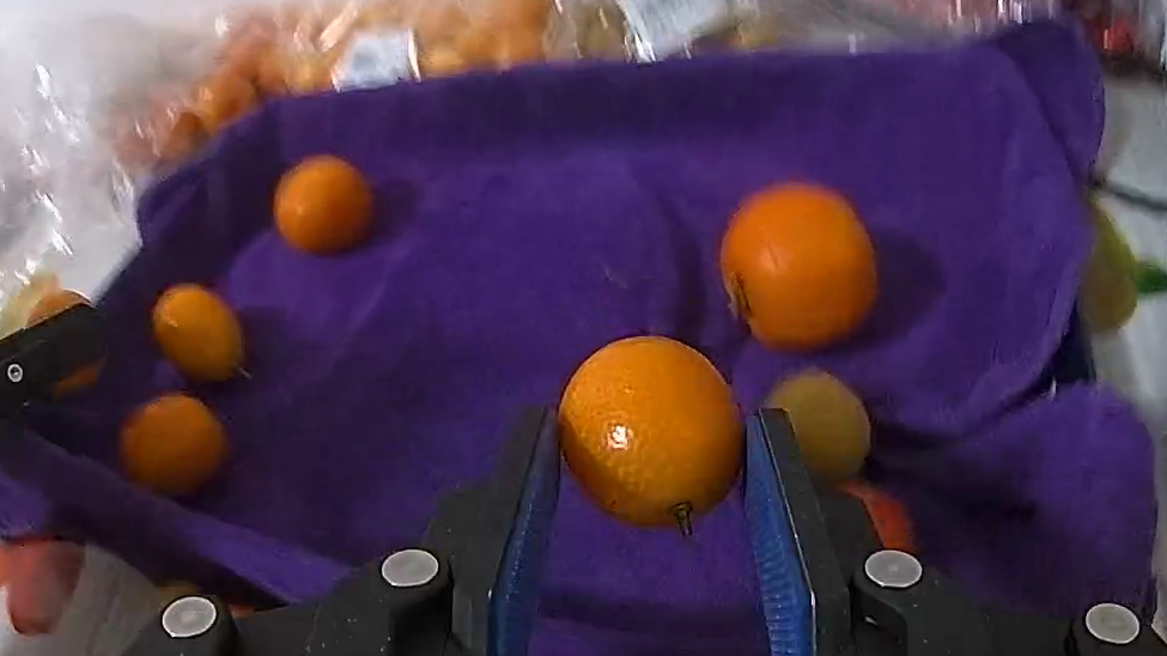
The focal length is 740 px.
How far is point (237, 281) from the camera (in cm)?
27.5
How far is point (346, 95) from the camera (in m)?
0.310
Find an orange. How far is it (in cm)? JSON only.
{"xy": [646, 418], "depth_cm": 11.2}
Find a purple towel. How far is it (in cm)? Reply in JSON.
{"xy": [553, 207], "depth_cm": 26.5}
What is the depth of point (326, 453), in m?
0.201
